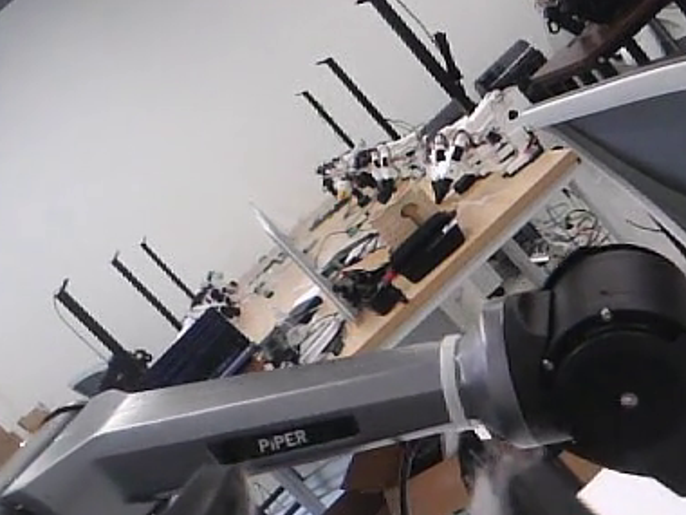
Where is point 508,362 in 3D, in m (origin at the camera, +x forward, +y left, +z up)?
(0.357, -0.067, -0.043)

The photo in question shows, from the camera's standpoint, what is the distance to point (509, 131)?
2142mm

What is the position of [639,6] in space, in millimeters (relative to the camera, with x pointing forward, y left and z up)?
(2051, -684, 577)

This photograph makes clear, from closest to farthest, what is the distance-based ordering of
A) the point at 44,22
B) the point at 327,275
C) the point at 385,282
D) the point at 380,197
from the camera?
the point at 385,282 → the point at 327,275 → the point at 380,197 → the point at 44,22

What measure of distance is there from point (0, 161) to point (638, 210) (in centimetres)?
351.9

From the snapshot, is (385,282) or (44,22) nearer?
(385,282)

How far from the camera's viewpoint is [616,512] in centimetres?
78.1

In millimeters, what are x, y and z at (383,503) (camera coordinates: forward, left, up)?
(2339, -108, -655)

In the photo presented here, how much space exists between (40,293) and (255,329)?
204.4cm

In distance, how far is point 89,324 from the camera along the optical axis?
2655 mm

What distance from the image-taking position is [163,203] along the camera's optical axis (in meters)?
4.817

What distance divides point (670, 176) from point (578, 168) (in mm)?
703

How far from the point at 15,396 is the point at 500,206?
371.1 cm

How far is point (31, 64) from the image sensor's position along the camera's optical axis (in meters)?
4.610

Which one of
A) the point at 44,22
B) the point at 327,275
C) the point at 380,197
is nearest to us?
the point at 327,275

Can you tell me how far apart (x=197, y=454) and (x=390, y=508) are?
6.221ft

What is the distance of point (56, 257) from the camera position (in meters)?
4.803

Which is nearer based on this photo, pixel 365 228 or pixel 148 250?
pixel 365 228

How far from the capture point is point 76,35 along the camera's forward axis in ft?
15.136

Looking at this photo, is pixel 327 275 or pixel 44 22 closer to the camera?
pixel 327 275

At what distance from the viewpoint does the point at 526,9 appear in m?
4.958

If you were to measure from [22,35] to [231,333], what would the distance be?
3.009 meters

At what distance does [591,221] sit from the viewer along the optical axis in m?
3.626
